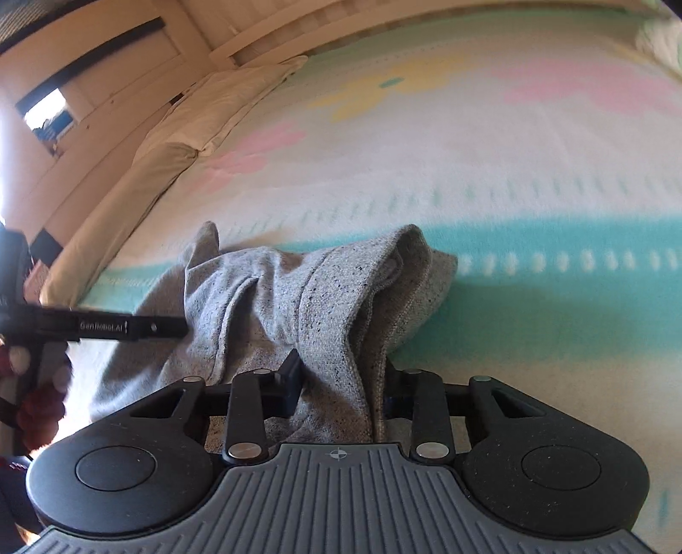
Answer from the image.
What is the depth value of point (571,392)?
12.8cm
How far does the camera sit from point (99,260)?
61.4cm
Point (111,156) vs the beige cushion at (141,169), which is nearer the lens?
The beige cushion at (141,169)
